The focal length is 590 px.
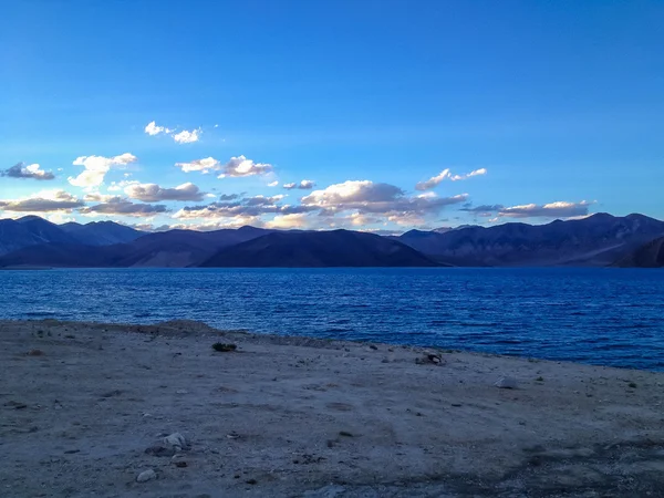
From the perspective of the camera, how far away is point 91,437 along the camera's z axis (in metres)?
9.33

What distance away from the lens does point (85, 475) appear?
25.2ft

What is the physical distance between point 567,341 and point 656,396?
65.6 feet

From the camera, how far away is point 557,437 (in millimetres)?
10703

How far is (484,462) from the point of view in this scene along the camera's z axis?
29.8 ft

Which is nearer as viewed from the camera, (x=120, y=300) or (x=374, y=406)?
(x=374, y=406)

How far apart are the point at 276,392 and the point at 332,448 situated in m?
4.28

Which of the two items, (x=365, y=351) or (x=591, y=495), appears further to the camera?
(x=365, y=351)

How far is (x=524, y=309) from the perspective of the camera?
5891 cm

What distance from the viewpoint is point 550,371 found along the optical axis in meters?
19.5

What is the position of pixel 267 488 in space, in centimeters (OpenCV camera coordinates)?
(-83, 307, 753)

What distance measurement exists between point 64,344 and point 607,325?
121ft

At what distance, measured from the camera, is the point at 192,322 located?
31.4 m

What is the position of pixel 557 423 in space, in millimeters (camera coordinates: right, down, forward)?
(4520, 3498, 11805)

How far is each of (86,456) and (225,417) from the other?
113 inches

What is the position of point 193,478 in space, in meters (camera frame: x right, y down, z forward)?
(-1.83, 3.02, 7.73)

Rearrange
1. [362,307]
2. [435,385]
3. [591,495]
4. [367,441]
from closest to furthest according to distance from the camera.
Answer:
1. [591,495]
2. [367,441]
3. [435,385]
4. [362,307]

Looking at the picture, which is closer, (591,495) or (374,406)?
(591,495)

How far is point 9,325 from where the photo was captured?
82.9 ft

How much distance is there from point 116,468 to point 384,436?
443 cm

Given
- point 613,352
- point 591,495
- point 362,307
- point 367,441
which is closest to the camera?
point 591,495

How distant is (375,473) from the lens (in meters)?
8.33

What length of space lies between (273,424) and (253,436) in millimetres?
837
